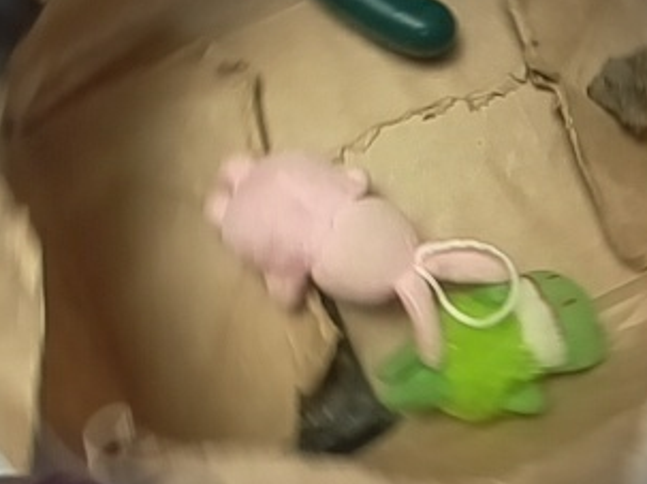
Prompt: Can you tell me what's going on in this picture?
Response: A slightly blurry view into a brown paper bag or similar container shows a pink plush toy and a green one lying together, with a dark green rounded object and some dark pieces around them.

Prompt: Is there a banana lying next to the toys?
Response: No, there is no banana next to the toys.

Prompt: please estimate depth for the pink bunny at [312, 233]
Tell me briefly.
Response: 9 inches.

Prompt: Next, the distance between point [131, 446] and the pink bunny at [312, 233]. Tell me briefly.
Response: approx 4 inches

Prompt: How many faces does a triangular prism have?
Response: A triangular prism has five faces.

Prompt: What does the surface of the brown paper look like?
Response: It is creased, with jagged, crinkled fold lines running across it.

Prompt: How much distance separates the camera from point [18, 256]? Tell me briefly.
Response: Somewhere near 7 inches.

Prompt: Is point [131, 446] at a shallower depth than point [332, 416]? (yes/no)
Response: Yes

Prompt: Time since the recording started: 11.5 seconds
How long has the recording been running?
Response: 11.5 seconds

